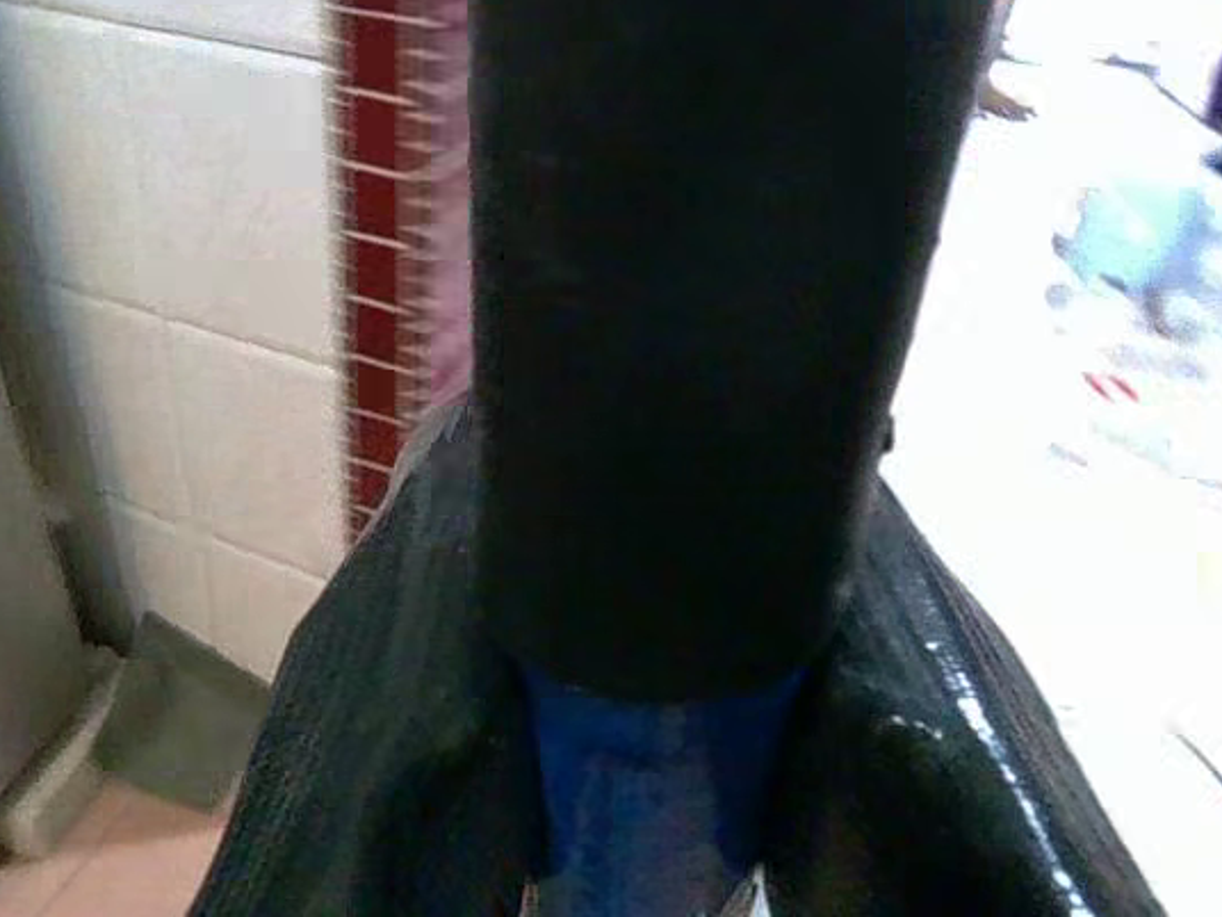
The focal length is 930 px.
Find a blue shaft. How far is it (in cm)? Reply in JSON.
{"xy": [660, 790], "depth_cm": 6.3}
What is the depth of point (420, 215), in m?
0.59
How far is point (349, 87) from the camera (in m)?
0.57
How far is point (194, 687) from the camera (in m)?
0.94
